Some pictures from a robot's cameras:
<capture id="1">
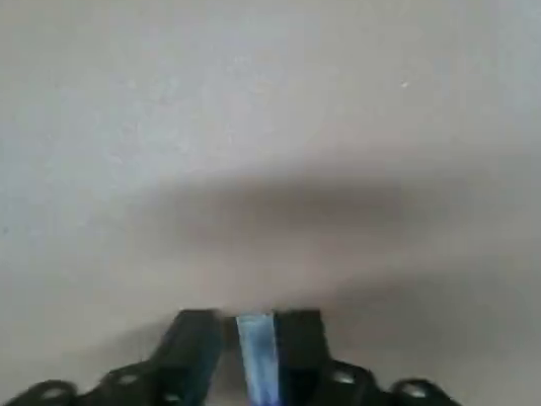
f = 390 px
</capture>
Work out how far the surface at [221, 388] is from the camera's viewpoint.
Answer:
around 6.6 in
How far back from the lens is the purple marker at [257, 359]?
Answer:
around 6.2 in
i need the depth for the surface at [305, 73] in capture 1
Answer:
around 6.1 in
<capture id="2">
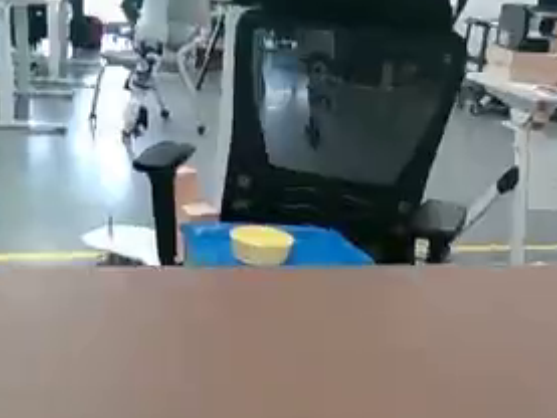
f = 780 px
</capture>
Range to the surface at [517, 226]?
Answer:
around 106.6 in
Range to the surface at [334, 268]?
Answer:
around 33.9 in
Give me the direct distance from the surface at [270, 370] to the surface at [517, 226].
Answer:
around 88.5 in
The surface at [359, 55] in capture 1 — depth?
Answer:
around 6.1 in
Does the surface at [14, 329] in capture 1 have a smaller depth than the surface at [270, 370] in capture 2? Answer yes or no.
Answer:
yes
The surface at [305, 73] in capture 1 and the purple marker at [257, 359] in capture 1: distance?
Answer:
around 4.6 in
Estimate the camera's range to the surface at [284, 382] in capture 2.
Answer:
around 24.2 in
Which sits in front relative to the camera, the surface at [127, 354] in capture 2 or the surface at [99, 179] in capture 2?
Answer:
the surface at [127, 354] in capture 2
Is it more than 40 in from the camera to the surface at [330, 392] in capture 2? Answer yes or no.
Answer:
no
